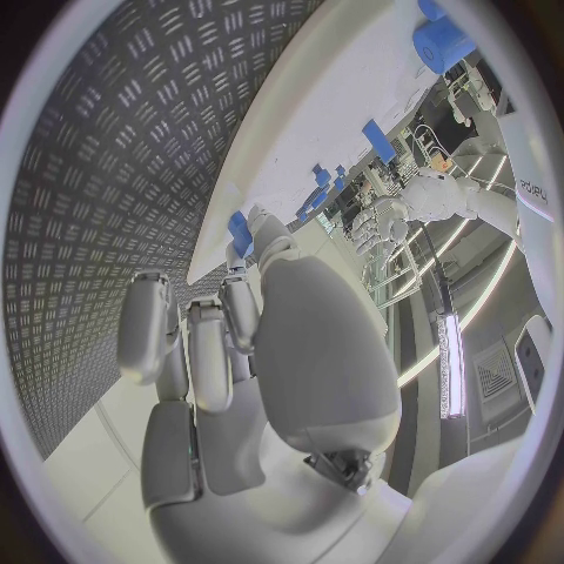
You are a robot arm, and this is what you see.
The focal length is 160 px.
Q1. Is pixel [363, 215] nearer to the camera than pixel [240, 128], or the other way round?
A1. pixel [240, 128]

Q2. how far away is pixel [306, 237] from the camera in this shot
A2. 1459 mm

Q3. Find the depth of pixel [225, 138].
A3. 63 mm

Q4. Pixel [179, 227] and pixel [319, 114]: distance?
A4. 97 mm

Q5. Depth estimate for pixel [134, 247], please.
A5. 66 mm

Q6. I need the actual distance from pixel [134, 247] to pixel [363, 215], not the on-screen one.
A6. 431 mm

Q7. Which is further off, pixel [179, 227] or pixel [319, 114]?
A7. pixel [179, 227]

